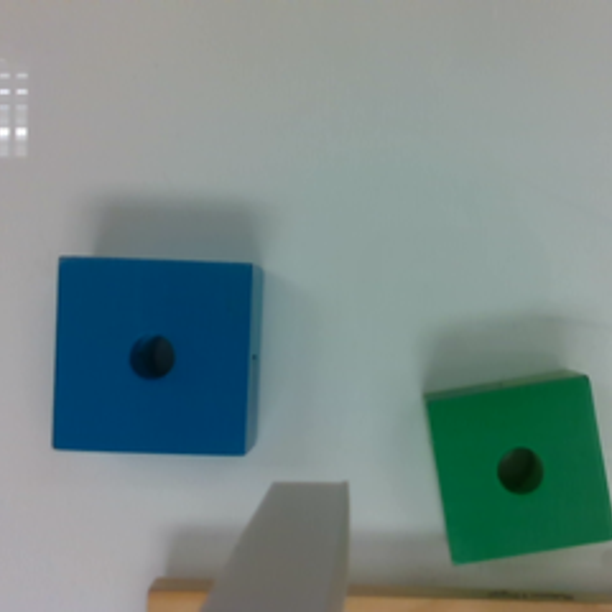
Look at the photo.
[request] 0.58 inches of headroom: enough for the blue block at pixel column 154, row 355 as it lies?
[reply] Nope
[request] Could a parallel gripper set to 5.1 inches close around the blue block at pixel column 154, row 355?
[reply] Yep
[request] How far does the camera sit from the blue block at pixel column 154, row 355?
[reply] The camera is separated from the blue block at pixel column 154, row 355 by 12 inches.
